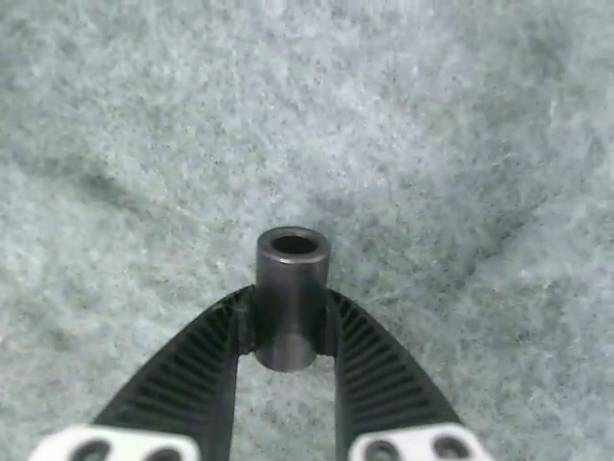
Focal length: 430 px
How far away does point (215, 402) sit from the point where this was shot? 8.6 centimeters
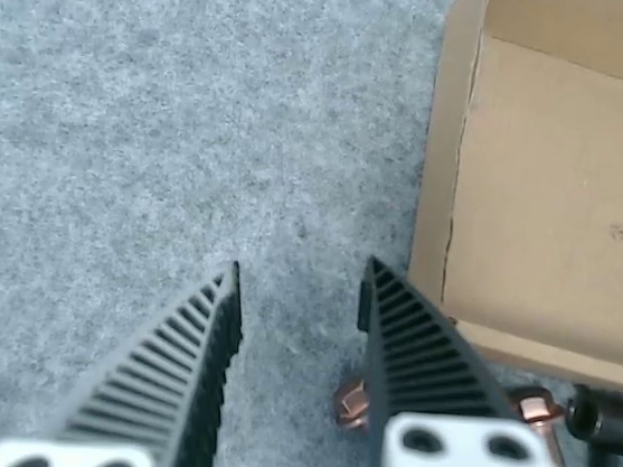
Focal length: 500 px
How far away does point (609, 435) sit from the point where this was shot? 17.9 centimeters
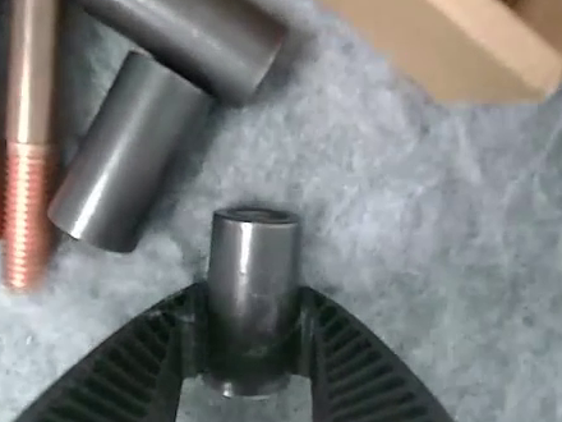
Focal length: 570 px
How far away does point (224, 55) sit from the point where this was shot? 9.9 centimeters
